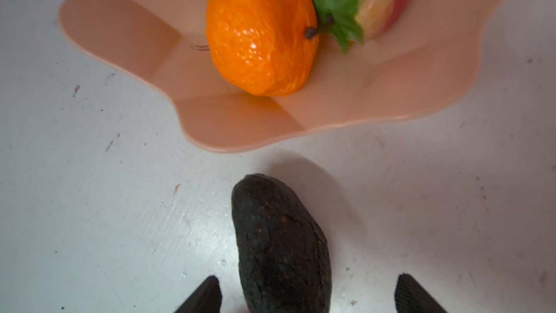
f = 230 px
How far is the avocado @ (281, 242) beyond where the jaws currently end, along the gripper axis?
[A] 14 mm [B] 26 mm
B
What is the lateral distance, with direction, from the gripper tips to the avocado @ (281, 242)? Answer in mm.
Left 12 mm
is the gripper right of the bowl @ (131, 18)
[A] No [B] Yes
B
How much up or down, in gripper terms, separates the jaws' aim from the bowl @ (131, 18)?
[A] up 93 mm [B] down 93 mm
A
